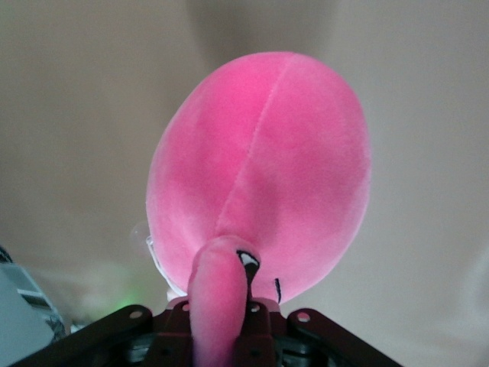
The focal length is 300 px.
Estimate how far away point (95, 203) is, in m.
0.578
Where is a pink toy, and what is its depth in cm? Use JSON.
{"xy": [260, 171], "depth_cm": 14.9}
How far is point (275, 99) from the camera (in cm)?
15.9
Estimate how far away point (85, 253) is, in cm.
69.9
